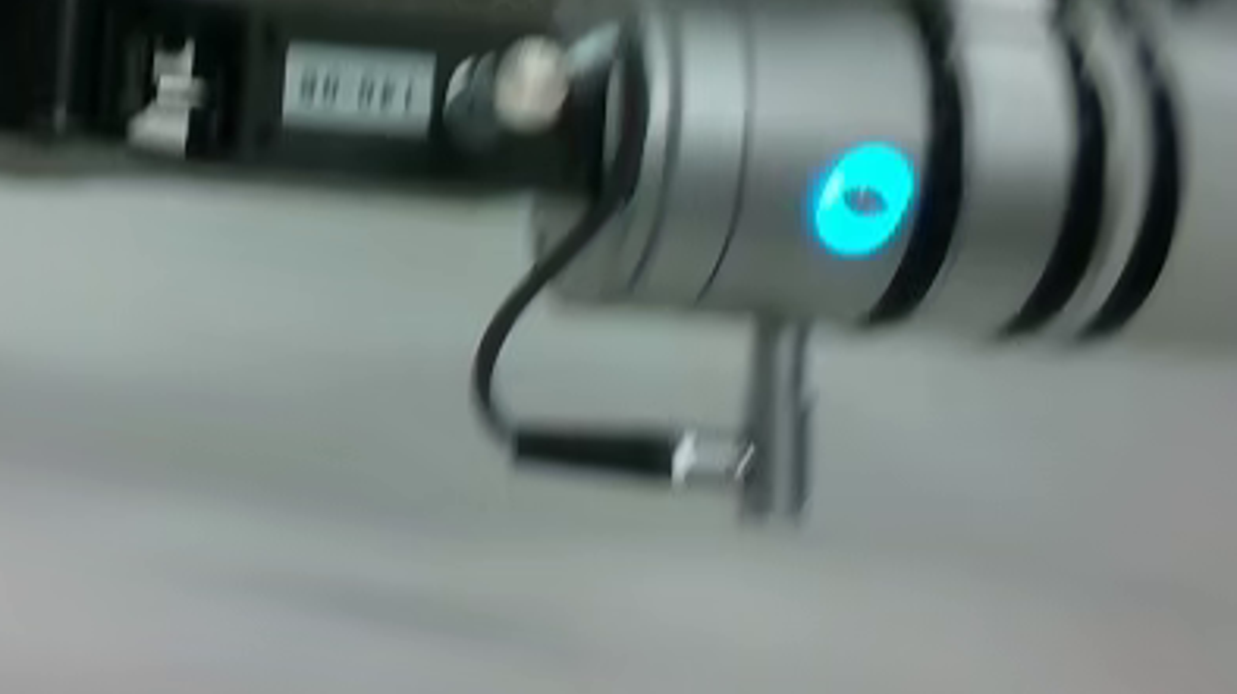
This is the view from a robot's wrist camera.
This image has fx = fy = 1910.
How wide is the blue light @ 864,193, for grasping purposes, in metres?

around 0.017 metres

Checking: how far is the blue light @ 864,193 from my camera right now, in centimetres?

around 28.0 centimetres

